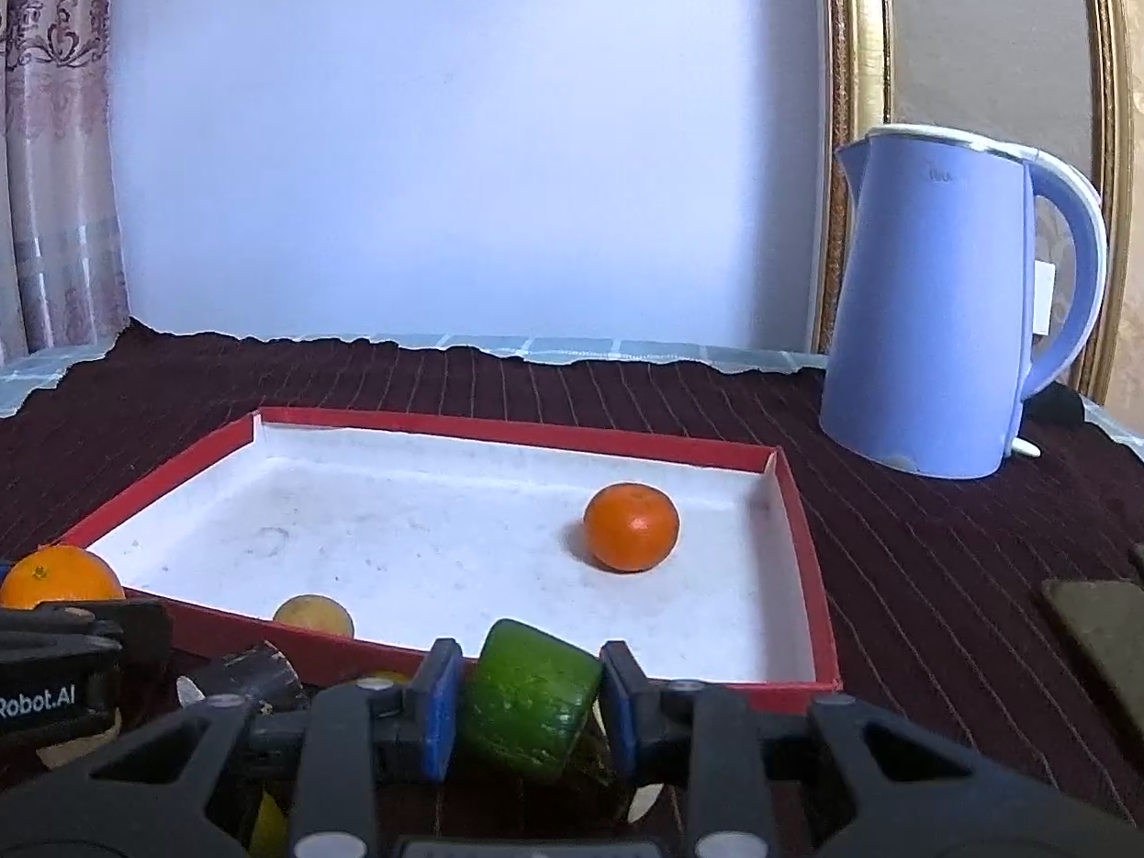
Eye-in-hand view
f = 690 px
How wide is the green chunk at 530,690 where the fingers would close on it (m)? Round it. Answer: I'd say 0.02 m.
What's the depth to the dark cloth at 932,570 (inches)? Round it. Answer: Somewhere near 12 in.
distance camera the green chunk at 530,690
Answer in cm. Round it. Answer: About 12 cm.
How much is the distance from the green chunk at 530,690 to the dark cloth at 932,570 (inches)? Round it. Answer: My estimate is 10 in.
